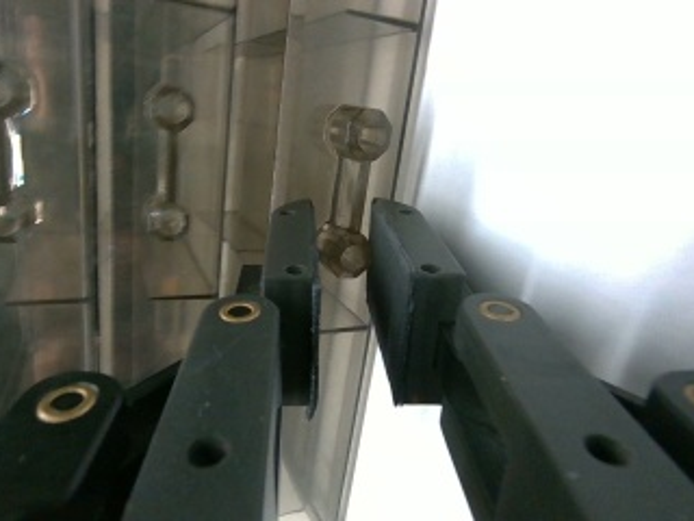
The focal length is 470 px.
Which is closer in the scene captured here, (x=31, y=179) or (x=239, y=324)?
(x=239, y=324)

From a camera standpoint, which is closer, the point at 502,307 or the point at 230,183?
the point at 502,307

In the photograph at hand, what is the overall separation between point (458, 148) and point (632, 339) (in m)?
0.050

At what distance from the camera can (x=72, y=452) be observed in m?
0.047

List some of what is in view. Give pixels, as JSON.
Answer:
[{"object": "clear dumbbell-shaped drawer handle", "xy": [343, 189]}]

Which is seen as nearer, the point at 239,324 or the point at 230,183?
the point at 239,324

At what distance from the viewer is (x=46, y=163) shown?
97 millimetres

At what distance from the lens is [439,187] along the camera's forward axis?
0.109 metres

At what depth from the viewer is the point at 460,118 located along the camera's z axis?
0.336 feet

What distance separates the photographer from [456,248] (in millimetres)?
103

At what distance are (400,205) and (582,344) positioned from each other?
43 millimetres

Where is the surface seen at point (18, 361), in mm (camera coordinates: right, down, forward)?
(-81, 25, 109)

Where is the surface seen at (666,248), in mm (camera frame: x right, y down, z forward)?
(43, -2, 68)

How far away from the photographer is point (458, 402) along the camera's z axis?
0.071 m

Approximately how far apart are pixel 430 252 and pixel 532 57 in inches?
1.57

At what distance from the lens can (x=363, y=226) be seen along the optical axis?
10.6cm

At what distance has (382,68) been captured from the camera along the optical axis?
0.351 ft

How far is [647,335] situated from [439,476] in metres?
0.060
